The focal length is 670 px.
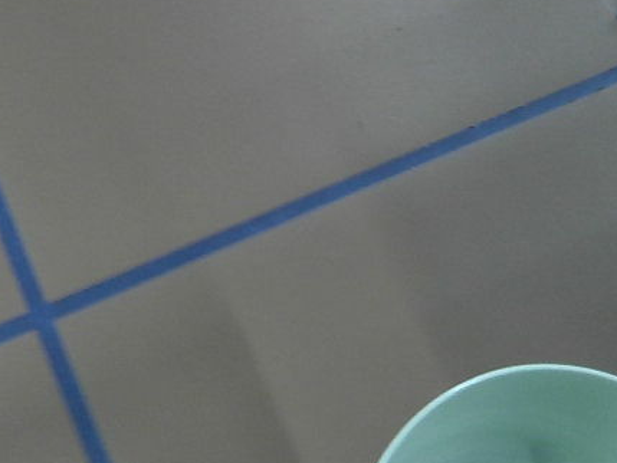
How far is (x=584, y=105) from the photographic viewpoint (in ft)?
1.344

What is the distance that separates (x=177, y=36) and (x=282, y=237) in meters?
0.146

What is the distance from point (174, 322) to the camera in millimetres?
354

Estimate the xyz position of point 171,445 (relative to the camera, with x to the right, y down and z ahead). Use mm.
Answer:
(-69, 107, 333)

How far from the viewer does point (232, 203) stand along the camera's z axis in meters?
0.378

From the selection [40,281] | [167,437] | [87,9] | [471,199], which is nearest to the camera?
[167,437]

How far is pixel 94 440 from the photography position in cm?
33.2

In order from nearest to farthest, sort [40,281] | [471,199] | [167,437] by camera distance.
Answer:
[167,437]
[40,281]
[471,199]

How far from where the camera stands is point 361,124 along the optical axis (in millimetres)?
399

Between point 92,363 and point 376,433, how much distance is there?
151 millimetres

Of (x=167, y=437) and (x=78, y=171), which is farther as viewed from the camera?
(x=78, y=171)

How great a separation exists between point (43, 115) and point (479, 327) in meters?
0.276

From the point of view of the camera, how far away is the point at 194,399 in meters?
0.341

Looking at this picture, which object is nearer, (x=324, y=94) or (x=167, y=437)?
(x=167, y=437)

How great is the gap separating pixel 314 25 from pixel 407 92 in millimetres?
73

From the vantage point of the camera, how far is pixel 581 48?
0.423m

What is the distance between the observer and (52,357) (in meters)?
0.345

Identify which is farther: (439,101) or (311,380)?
(439,101)

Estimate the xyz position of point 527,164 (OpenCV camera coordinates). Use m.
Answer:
(0.128, -0.039, 0.395)

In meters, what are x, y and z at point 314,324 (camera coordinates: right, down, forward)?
(0.003, 0.050, 0.357)

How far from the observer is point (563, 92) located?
41.1 cm

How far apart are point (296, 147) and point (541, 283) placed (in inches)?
6.21

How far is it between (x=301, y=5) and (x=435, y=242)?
0.174m
